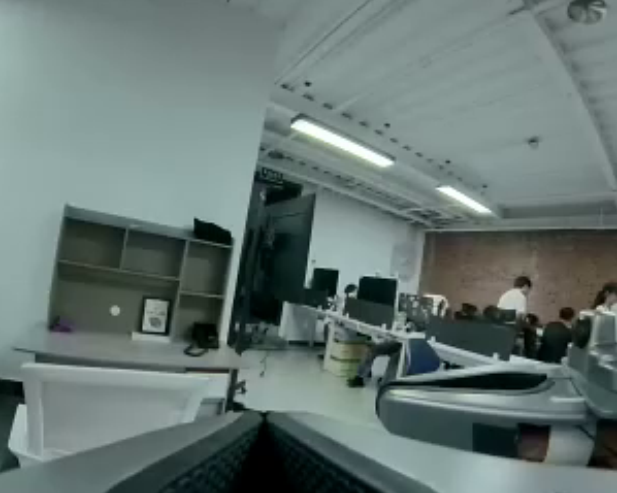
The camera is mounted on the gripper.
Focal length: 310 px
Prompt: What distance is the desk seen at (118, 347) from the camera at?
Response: That's 1.190 meters.

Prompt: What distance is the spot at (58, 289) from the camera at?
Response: That's 1.249 meters.

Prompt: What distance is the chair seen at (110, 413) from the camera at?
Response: That's 0.615 meters.

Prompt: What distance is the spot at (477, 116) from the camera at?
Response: That's 2.805 meters.

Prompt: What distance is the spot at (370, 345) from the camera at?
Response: That's 3.807 meters.

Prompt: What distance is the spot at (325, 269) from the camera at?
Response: That's 4.350 meters.

